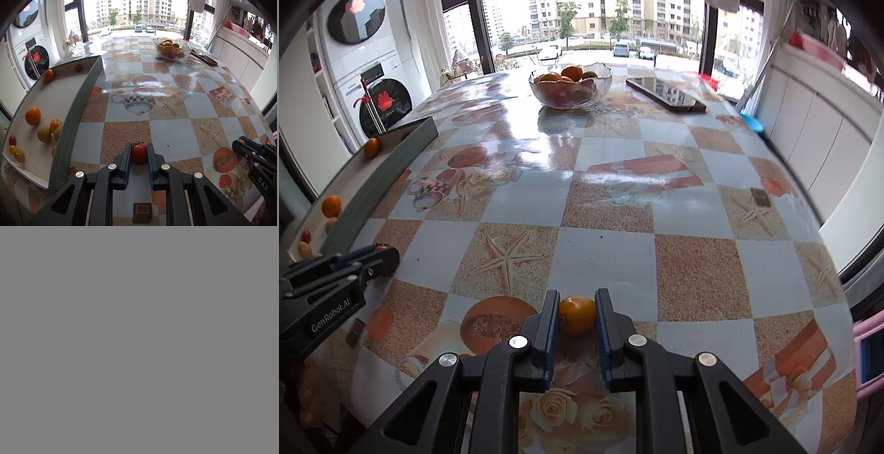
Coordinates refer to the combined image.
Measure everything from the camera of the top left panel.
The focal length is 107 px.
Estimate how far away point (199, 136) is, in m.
0.14
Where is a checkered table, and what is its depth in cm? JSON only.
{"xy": [173, 132], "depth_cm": 14.2}
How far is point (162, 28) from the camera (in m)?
2.06
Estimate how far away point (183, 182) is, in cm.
6.4
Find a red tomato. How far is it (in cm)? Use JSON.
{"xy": [139, 153], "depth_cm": 11.1}
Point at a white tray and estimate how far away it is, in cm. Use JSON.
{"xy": [57, 97], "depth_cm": 18.3}
